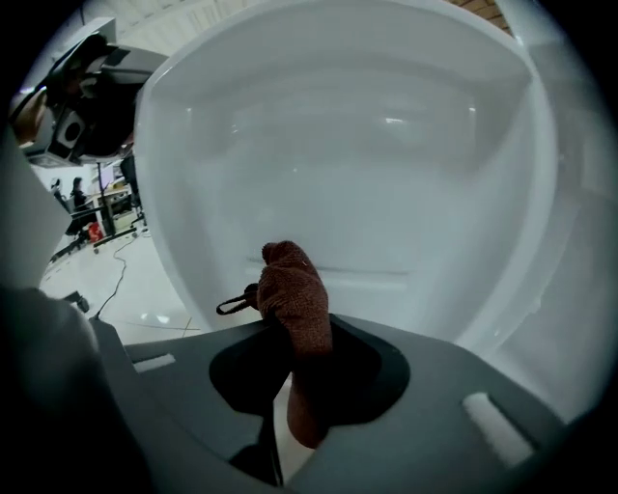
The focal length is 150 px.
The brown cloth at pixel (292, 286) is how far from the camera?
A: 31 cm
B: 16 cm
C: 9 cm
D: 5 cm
C
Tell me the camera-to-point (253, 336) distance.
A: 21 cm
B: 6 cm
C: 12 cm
B
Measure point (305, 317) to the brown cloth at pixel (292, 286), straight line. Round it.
2 cm
